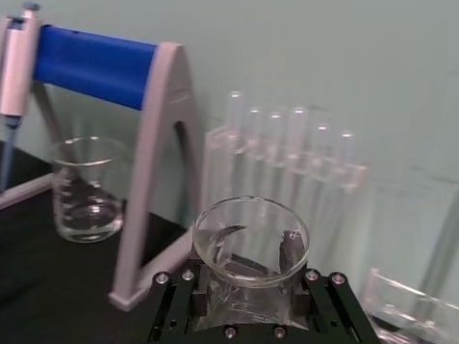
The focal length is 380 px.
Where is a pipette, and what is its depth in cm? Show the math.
Pixel: (23, 30)
Edge pixels: (1, 192), (27, 3)
Size in pixels = sqrt((27 - 1)^2 + (192 - 3)^2) = 191 px
Physical size ≈ 23.4 cm
Distance from the camera = focal length * physical size / size in pixels = 380 * 23.4 / 191 = 46.6 cm
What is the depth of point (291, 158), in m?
0.36
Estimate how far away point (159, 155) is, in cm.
38.2
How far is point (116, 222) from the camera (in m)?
0.52
